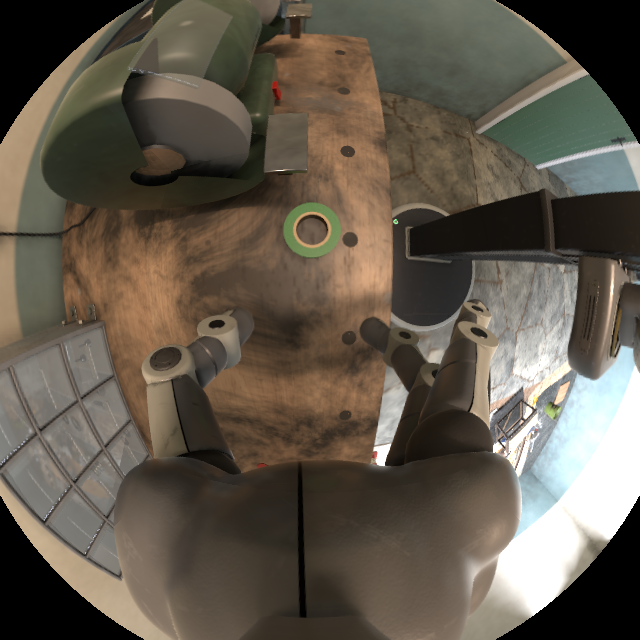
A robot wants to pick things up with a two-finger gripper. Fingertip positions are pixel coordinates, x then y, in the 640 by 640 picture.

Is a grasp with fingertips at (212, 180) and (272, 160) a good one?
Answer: No

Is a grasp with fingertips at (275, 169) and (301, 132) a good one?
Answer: No

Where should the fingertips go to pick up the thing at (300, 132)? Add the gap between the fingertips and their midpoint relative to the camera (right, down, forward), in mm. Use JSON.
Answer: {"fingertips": [[258, 159], [319, 156]], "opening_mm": 55, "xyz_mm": [-28, -144, 157]}

